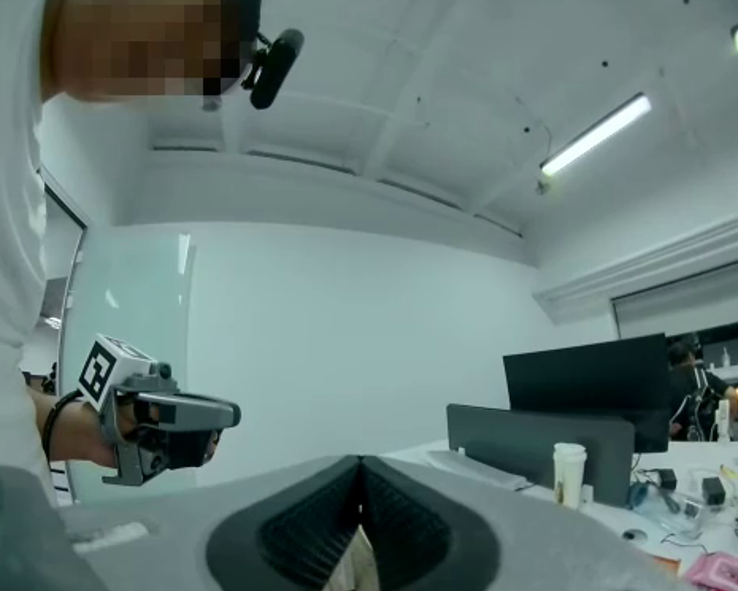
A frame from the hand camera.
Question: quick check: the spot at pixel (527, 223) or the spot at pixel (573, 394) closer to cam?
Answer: spot at pixel (573, 394)

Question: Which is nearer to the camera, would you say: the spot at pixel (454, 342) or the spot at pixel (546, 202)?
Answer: spot at pixel (454, 342)

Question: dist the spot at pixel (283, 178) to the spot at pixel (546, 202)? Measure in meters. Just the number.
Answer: 3.66

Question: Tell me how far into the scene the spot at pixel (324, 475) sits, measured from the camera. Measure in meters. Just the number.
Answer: 0.08

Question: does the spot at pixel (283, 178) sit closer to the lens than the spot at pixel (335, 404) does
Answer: No.

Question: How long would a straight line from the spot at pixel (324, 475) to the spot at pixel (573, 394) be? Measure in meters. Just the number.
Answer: 0.98

